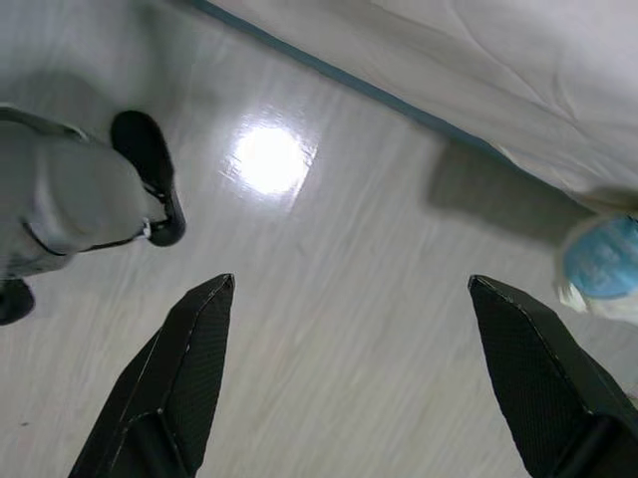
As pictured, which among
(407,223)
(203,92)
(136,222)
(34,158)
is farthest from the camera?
(407,223)

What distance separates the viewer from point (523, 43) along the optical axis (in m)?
0.199

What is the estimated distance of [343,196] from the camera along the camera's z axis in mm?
625

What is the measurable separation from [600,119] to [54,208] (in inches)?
12.17

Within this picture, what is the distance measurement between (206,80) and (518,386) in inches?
21.58

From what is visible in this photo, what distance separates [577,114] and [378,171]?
39.6 centimetres

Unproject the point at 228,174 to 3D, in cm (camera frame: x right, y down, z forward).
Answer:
(-13.0, -8.6, 58.2)

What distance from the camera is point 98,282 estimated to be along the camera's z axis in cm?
60.2

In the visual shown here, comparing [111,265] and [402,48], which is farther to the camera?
[111,265]

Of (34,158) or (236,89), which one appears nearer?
(34,158)

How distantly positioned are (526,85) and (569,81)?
2.2 centimetres

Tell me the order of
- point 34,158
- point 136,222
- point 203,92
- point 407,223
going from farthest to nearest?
point 407,223
point 203,92
point 136,222
point 34,158

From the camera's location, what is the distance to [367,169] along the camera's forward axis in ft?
2.038

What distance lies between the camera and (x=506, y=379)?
0.299 feet

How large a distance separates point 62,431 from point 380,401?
542 mm

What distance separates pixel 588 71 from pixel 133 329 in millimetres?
652

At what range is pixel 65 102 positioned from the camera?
51.6cm

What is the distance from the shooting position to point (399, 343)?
0.730 metres

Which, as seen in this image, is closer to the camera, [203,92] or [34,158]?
[34,158]

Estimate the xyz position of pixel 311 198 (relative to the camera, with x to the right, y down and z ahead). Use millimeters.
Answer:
(-11, -55, 616)

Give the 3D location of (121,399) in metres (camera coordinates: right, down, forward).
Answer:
(-0.034, 0.028, 0.069)

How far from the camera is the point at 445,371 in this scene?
772 millimetres

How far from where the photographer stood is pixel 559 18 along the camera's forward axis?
0.182 m
